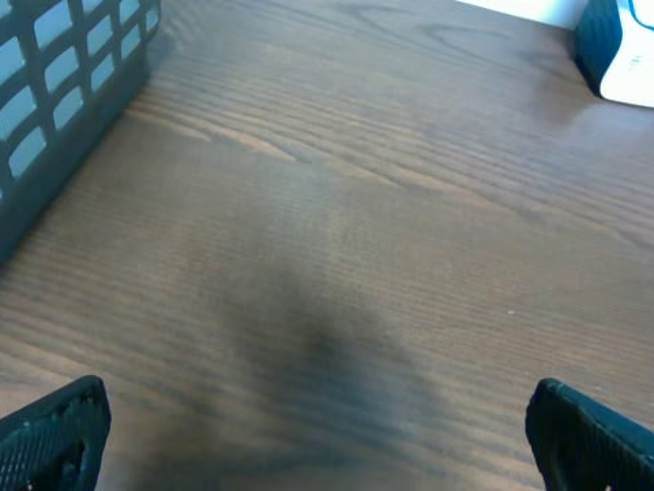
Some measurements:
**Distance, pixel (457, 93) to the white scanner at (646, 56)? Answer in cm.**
approx 17.5 cm

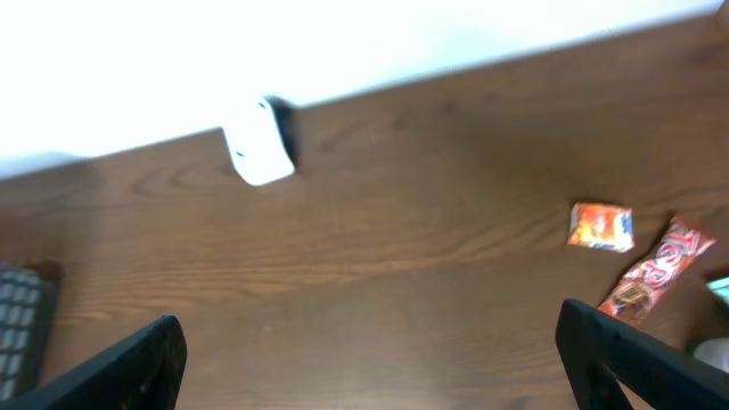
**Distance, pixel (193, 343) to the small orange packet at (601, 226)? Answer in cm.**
approx 62.9 cm

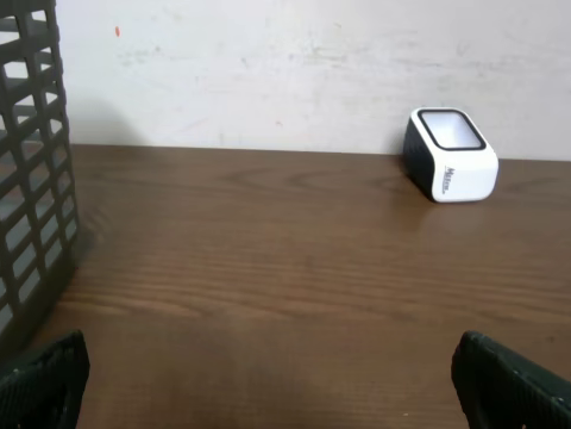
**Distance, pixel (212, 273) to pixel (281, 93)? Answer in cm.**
approx 30.7 cm

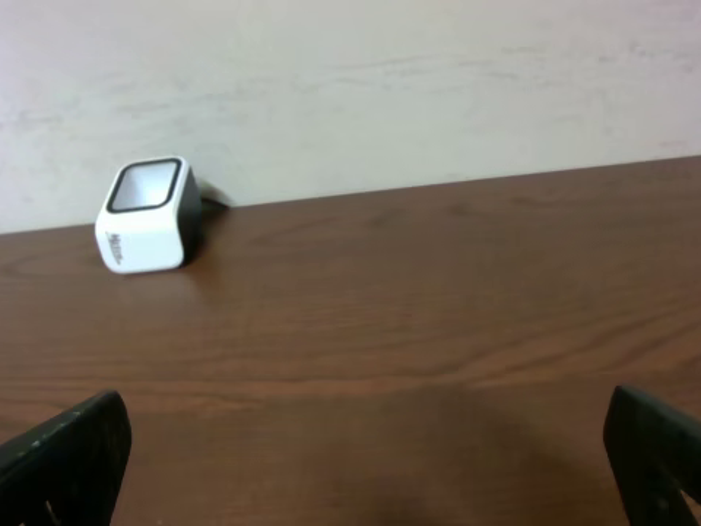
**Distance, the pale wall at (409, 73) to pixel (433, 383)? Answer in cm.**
approx 36.0 cm

